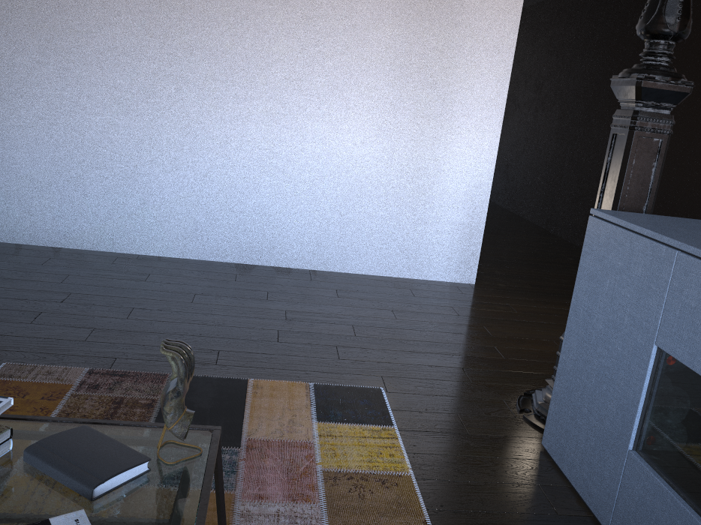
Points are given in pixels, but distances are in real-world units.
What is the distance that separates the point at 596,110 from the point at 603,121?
0.63 ft

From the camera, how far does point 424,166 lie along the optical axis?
416 centimetres

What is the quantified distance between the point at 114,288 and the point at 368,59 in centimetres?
196

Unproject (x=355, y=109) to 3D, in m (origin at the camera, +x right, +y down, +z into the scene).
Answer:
(0.03, -0.93, 4.03)

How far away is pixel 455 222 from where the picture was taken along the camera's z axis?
427 centimetres

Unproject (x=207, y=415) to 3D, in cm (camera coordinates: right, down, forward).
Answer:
(-48, 51, 222)

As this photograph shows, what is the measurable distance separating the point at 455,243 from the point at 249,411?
7.74 feet

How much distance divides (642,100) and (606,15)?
4483mm

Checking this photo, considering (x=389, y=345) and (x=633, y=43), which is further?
(x=633, y=43)

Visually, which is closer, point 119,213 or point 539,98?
point 119,213

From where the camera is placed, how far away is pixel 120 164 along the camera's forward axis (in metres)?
3.96

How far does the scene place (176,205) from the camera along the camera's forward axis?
4061mm

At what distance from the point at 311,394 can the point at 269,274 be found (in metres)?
1.66

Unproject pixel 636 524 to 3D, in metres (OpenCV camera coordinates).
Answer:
(0.73, 0.67, 1.70)

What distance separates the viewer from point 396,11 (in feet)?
12.8

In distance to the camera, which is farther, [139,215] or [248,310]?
[139,215]

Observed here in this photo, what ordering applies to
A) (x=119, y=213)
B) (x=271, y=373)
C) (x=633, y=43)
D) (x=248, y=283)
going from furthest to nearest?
(x=633, y=43), (x=119, y=213), (x=248, y=283), (x=271, y=373)

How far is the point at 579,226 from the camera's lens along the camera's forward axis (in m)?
6.24

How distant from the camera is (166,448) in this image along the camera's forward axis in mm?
1249

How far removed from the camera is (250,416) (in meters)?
2.24

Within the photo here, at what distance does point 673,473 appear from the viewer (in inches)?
63.0

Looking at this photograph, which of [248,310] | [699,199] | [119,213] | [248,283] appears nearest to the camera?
[248,310]

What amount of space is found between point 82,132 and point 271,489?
282 cm
